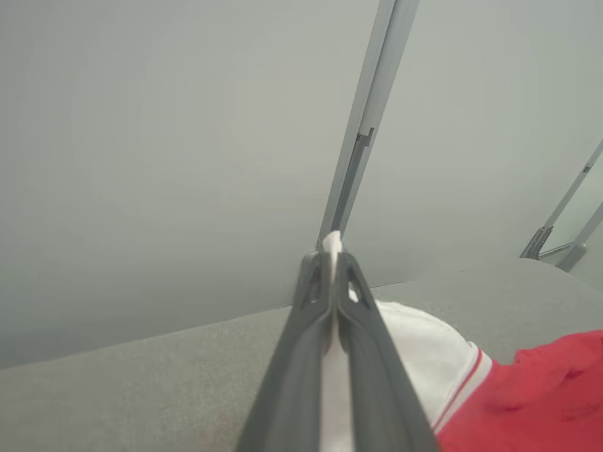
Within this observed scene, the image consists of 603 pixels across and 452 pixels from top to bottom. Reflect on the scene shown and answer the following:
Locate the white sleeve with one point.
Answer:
(421, 351)

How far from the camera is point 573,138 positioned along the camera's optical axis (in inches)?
32.66

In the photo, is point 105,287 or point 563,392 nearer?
point 563,392

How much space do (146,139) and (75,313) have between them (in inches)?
11.12

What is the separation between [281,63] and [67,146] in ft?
0.891

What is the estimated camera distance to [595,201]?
0.927 m

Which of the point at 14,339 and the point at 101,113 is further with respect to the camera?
the point at 14,339

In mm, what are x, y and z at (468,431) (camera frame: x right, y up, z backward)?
(131, -163, -217)

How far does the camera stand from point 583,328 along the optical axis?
14.82 inches

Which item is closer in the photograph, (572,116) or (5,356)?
(5,356)

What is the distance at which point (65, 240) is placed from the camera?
0.417 metres

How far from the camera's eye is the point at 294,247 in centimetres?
60.9

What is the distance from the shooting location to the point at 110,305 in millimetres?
492

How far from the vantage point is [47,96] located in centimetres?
33.8

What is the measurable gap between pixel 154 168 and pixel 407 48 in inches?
16.96

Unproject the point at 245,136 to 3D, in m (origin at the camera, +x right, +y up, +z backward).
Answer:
(-0.077, 0.128, -0.451)

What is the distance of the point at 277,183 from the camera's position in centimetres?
51.4

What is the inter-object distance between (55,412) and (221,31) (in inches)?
15.52
